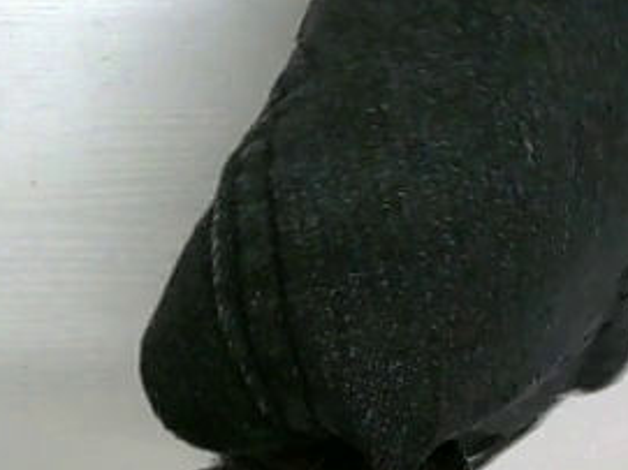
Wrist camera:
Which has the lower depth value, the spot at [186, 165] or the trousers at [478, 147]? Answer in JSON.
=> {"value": "trousers at [478, 147]"}
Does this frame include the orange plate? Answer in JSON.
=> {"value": false}
